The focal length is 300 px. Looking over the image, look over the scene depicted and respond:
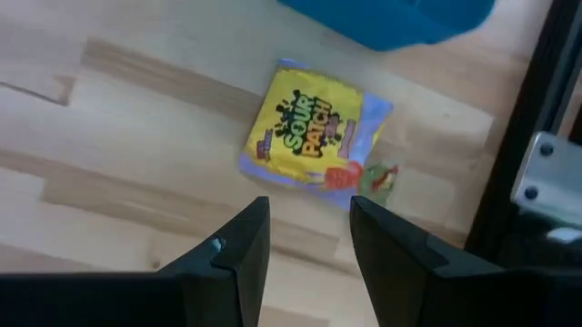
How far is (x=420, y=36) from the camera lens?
151mm

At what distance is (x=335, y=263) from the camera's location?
0.205 metres

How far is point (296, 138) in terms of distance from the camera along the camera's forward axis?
17.9cm

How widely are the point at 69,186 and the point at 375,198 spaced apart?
0.189m

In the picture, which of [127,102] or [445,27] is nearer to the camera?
[445,27]

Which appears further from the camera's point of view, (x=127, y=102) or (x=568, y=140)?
(x=568, y=140)

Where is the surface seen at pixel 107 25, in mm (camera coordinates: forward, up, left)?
(169, 79, 106)

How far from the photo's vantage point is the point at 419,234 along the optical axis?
7.5 cm

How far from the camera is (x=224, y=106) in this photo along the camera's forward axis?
18.4cm

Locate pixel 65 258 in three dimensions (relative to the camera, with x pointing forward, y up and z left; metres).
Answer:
(0.178, -0.059, 0.136)

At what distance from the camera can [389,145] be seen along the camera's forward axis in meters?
0.202

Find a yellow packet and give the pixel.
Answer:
[309,136]

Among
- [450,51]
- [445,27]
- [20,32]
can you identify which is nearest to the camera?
[445,27]

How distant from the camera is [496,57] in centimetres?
20.8

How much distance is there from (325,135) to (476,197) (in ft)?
0.418

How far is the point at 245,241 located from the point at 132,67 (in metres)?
0.152

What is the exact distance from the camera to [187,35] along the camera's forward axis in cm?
17.7

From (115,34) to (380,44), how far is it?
0.518 feet
